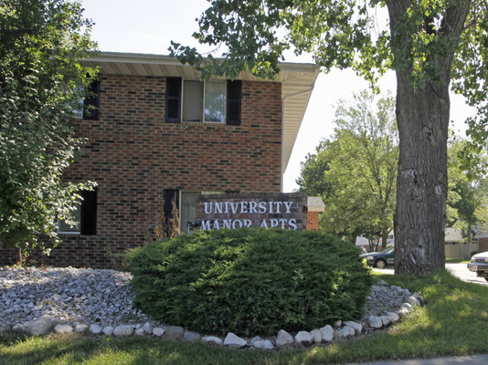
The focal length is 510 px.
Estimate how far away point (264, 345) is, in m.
4.895
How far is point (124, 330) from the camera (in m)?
5.246
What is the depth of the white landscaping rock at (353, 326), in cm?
547.3
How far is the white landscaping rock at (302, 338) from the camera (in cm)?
500.8
